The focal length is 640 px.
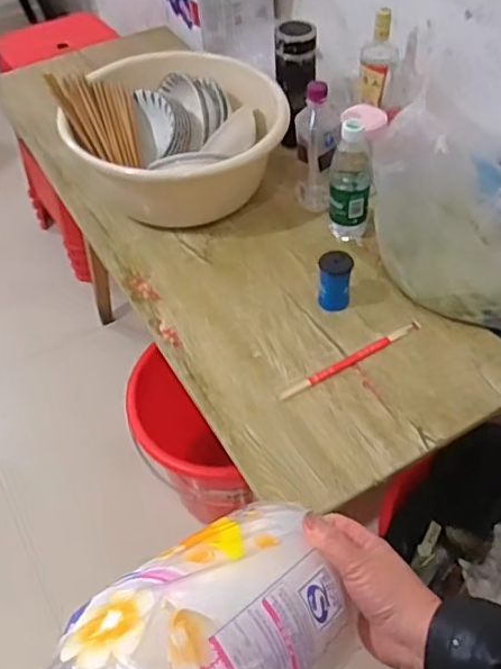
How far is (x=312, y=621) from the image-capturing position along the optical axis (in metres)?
0.405

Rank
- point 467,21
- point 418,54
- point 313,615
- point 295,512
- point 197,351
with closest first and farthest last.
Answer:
point 313,615 → point 295,512 → point 197,351 → point 467,21 → point 418,54

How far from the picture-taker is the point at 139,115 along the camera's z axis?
109.6cm

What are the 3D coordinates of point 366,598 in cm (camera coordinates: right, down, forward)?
(8.2, 18.7, 43.8)

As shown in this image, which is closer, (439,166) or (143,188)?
(439,166)

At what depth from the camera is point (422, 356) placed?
861mm

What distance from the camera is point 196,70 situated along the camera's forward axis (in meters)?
1.115

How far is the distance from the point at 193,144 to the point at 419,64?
41.2cm

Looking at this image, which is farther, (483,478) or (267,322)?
(483,478)

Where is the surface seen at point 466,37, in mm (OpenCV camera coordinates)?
(336, -460, 997)

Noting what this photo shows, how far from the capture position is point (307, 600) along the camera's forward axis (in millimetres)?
413

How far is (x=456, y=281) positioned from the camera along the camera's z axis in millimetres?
842

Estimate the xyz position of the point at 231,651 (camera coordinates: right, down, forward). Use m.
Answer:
(-0.010, 0.175, 0.344)

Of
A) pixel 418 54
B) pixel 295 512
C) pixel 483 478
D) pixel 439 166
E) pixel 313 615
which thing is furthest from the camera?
pixel 483 478

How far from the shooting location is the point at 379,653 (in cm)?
43.5

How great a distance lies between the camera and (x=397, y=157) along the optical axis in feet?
2.621

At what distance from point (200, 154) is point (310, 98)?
190 millimetres

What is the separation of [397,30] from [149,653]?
1.095 m

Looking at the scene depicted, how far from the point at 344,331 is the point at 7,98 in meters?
0.903

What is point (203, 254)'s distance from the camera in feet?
3.340

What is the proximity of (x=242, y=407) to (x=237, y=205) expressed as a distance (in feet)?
1.288

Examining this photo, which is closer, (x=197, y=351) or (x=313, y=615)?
(x=313, y=615)

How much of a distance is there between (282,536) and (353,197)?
0.643 meters
